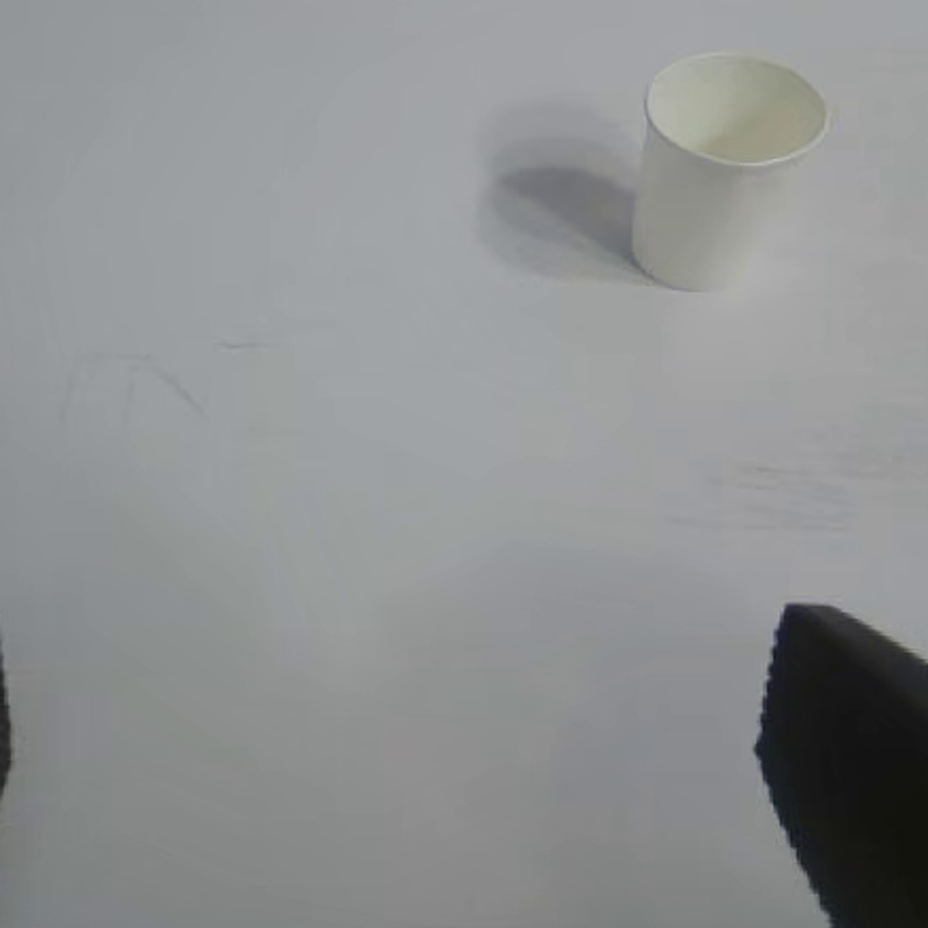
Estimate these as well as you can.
**If an object sitting exactly at the photo's centre swapped places with the cup, which way would that object move, right or left?**
right

**To tow the cup toward the nearer side edge of the picture, do you pull it right?**
yes

